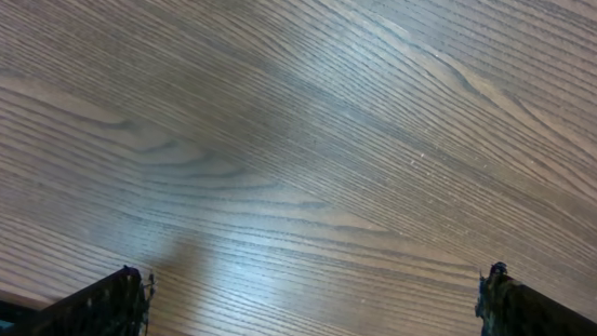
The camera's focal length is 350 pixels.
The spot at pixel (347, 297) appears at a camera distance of 14.1in.
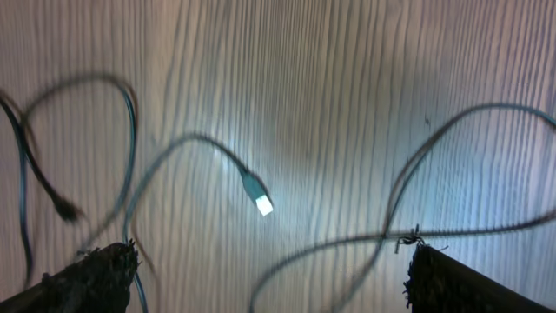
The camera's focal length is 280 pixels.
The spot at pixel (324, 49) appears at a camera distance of 10.3in.
